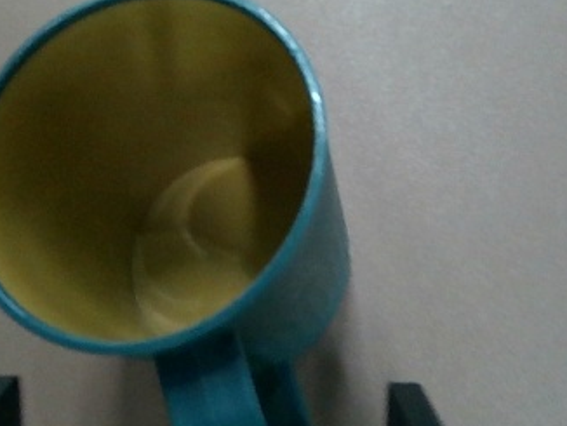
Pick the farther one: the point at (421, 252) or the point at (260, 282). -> Looks like the point at (421, 252).
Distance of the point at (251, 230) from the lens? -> Around 22.2cm.
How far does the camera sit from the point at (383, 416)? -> Roughly 20.2cm.
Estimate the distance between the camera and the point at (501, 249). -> That's 21.2cm.
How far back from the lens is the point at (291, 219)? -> Estimated at 22.1cm.
